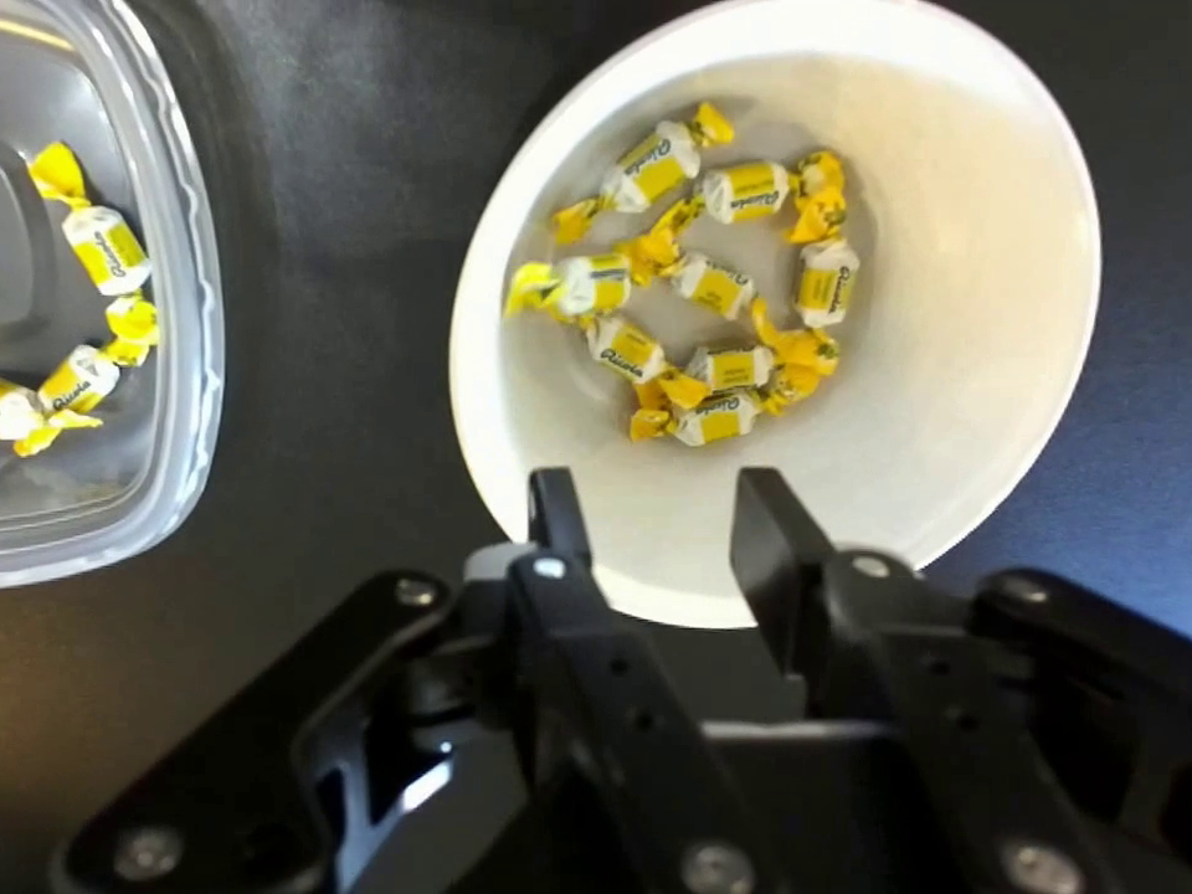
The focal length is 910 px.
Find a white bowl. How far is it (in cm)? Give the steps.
Pixel: (871, 78)
Opposite edges: (453, 313), (1094, 313)
Span in the image = 1094 - 453 = 641 px
Physical span ≈ 15.7 cm
Depth = focal length · physical span / span in the image = 910 · 15.7 / 641 = 22.3 cm
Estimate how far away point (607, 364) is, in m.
0.285
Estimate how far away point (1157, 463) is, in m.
0.342
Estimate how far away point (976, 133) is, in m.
0.218
